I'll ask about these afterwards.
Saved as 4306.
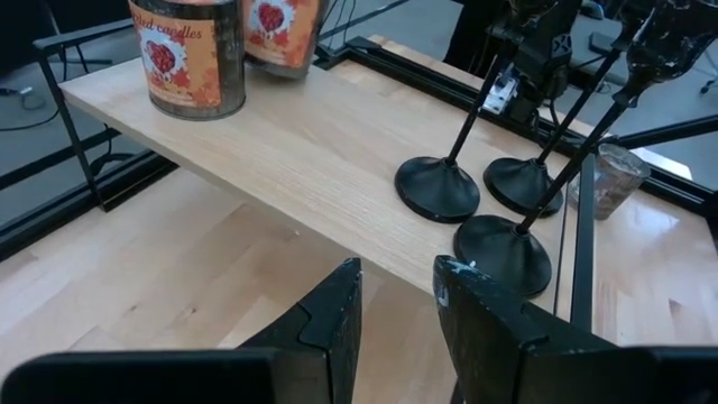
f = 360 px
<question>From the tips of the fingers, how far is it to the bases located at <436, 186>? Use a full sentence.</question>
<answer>The straight-line distance between the gripper tips and the bases located at <436, 186> is 16.9 centimeters.</answer>
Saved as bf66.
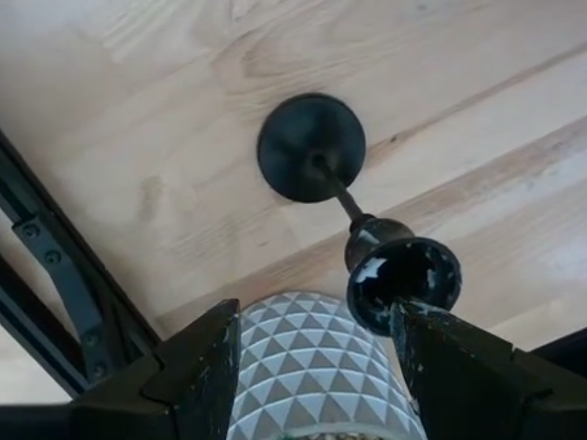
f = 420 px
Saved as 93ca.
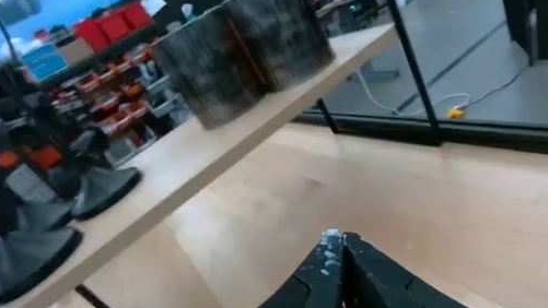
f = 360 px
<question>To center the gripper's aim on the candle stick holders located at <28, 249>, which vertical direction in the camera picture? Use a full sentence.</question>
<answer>In this camera frame, the fingers aim at the candle stick holders located at <28, 249> once they move down.</answer>
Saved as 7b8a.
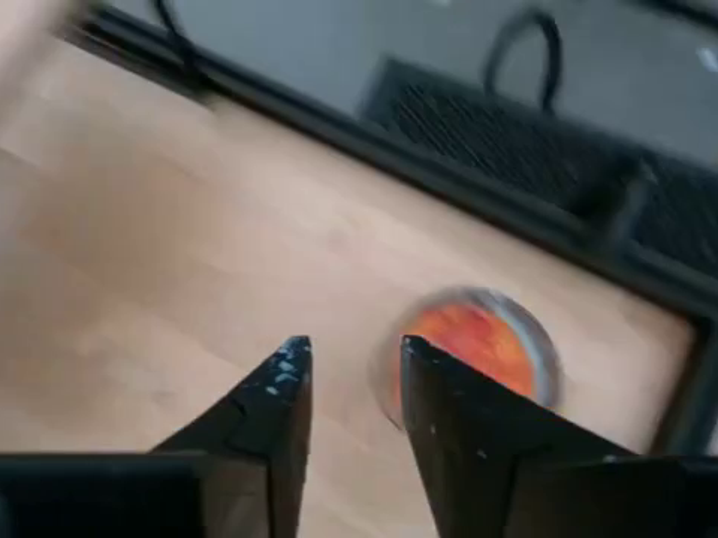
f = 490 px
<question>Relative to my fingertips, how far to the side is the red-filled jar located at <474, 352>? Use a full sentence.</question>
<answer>The left/right gap between the gripper fingers and the red-filled jar located at <474, 352> measures 6.7 centimeters right.</answer>
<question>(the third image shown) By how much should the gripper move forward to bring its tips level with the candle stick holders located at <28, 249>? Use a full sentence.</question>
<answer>The forward offset of the candle stick holders located at <28, 249> from the gripper's fingertips along the approach axis is 11.5 centimeters.</answer>
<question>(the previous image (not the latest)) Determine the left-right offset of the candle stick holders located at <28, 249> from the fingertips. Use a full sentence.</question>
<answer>For the fingers to line up with the candle stick holders located at <28, 249>, the hand should shift 20.0 centimeters left.</answer>
